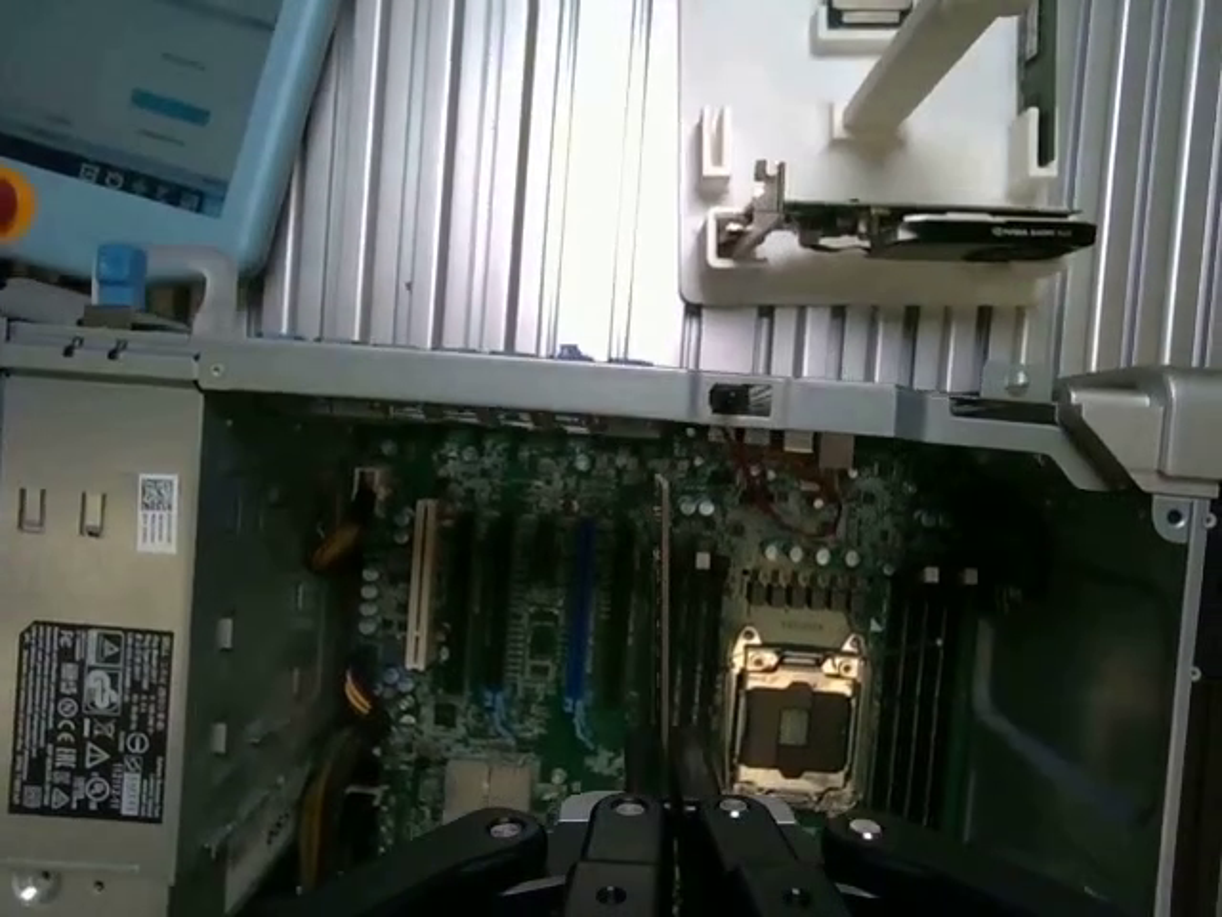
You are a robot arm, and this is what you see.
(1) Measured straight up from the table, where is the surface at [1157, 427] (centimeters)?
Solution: 16.7 centimeters
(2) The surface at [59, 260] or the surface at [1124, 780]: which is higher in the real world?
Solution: the surface at [1124, 780]
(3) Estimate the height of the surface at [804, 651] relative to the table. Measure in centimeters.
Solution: 1.9 centimeters
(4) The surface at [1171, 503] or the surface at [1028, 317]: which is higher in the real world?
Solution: the surface at [1171, 503]
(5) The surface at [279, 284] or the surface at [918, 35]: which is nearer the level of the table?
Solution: the surface at [279, 284]
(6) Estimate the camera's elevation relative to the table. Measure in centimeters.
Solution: 40.7 centimeters
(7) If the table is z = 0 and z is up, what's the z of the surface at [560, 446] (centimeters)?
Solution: 1.5 centimeters
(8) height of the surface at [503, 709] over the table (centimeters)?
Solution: 1.6 centimeters
